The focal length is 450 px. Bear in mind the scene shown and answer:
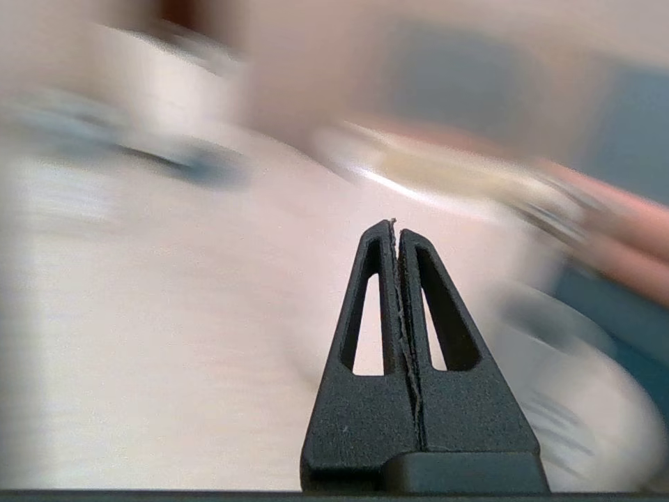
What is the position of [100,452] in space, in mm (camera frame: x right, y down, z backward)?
(-205, 177, -404)

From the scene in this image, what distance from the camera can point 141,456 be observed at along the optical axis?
403mm

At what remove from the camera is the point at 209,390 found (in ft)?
1.572

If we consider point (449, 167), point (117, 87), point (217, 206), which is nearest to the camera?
point (449, 167)

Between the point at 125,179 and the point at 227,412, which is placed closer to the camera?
the point at 227,412

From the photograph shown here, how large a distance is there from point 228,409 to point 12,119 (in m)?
1.055

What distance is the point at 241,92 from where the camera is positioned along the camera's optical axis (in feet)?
4.621

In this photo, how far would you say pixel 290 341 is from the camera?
564mm

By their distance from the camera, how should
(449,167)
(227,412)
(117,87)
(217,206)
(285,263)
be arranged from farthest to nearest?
(117,87) > (217,206) > (285,263) > (227,412) > (449,167)

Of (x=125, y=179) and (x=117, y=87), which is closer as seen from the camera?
(x=125, y=179)

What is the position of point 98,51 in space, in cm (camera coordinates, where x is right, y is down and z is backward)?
(-59.3, -50.3, -117.1)

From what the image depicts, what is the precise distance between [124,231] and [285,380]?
0.428 meters

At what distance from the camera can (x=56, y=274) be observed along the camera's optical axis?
2.073ft

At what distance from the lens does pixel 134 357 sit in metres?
0.510

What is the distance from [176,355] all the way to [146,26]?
2.648 feet

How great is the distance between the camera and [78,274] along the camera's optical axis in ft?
2.095

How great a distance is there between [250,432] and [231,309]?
206 mm

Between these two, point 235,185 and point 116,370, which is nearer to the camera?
point 116,370

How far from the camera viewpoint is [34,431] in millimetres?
414

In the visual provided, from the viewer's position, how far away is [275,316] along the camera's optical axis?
1.987ft

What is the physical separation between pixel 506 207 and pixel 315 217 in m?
0.560

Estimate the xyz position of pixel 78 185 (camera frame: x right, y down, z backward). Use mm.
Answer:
(-408, -105, -742)

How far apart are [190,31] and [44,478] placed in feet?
3.118
